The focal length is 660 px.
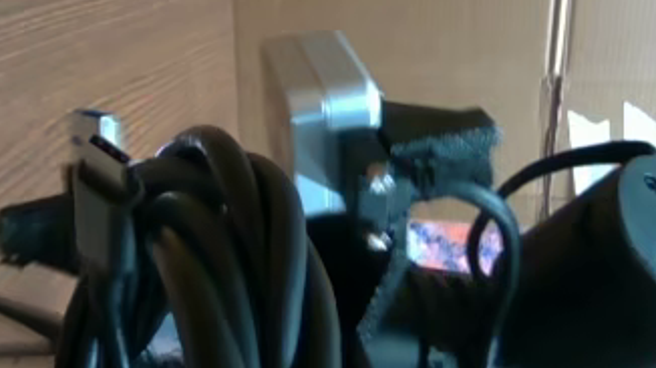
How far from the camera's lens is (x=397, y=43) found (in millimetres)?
888

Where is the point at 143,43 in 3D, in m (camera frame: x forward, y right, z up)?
(0.622, -0.181, 0.138)

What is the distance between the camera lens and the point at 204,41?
79.1 cm

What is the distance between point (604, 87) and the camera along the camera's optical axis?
0.87m

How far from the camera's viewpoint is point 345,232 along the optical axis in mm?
186

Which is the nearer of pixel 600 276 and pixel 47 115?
pixel 600 276

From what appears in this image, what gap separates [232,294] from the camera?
8.5 centimetres

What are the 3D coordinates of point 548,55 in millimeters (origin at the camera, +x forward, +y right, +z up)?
(865, 286, 169)

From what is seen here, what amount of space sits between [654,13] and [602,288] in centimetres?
75.5

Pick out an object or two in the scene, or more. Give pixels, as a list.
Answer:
- silvery plug [99, 155]

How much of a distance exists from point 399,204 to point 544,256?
0.06 m

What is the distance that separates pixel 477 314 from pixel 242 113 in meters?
0.76

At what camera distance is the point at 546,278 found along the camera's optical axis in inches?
8.19

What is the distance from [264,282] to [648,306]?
13.5 cm

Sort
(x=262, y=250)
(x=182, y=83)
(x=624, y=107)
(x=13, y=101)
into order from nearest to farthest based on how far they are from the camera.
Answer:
(x=262, y=250), (x=13, y=101), (x=182, y=83), (x=624, y=107)

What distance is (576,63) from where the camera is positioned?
864mm

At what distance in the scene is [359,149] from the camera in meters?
0.17

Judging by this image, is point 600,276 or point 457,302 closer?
point 600,276
